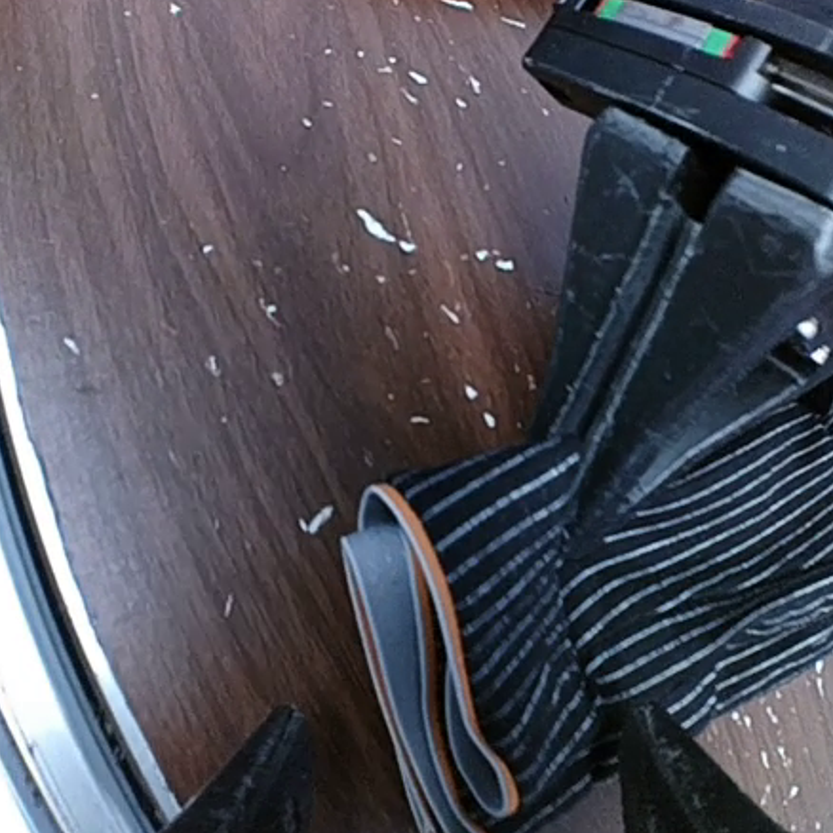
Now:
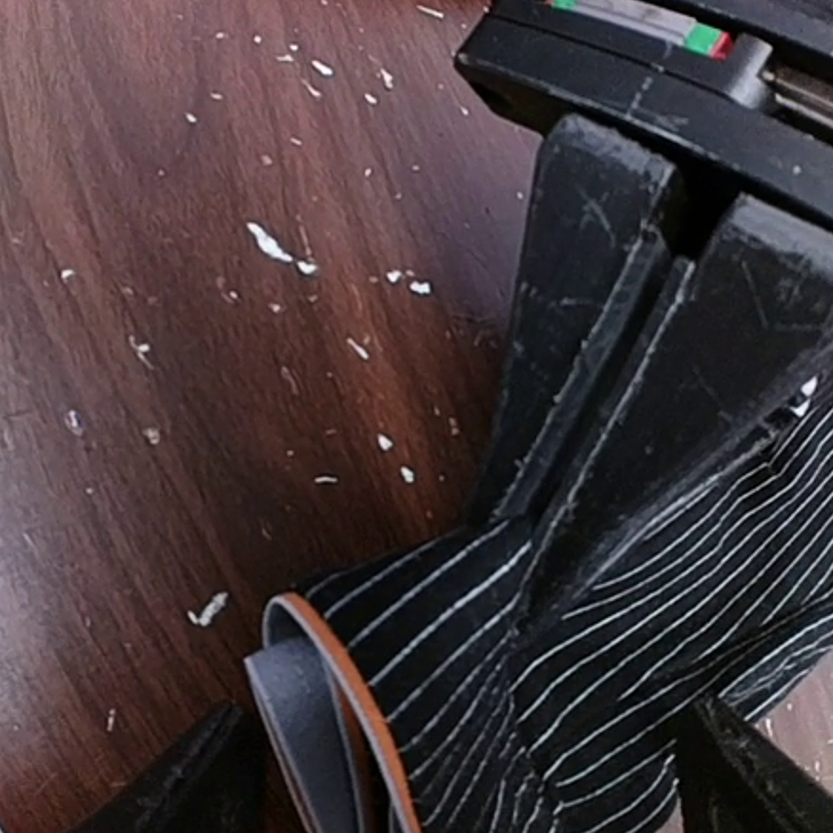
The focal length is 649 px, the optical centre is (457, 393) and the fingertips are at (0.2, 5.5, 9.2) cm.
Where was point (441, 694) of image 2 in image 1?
[493, 565]
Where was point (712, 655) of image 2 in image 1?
[750, 587]
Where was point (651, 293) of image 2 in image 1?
[669, 249]
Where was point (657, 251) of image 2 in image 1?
[674, 216]
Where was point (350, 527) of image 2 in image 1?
[439, 460]
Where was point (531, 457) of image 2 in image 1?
[579, 383]
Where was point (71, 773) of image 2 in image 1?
[189, 647]
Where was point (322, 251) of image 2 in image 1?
[420, 233]
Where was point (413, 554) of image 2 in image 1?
[482, 457]
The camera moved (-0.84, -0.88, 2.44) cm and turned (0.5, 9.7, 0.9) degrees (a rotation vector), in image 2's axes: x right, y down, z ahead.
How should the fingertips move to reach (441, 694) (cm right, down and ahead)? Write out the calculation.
Same point in image 1: (493, 565)
Lens distortion: too large to triangulate
Estimated depth ~ 7.5 cm
Right of the camera ~ -0.2 cm
Down from the camera ~ 3.7 cm
Offset = (right, down, depth) - fingertips = (-0.2, 3.7, 7.5) - (0.2, 5.5, 9.2) = (-0.4, -1.8, -1.7) cm
Between the fingers? no
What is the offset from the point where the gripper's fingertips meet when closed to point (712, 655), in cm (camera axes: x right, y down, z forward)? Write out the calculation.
Same point in image 1: (750, 587)
Lens distortion: too large to triangulate
Estimated depth ~ 13.7 cm
Right of the camera ~ 6.0 cm
Down from the camera ~ 6.2 cm
Offset = (right, down, depth) - fingertips = (6.0, 6.2, 13.7) - (0.2, 5.5, 9.2) = (5.8, 0.7, 4.5) cm
Between the fingers? no
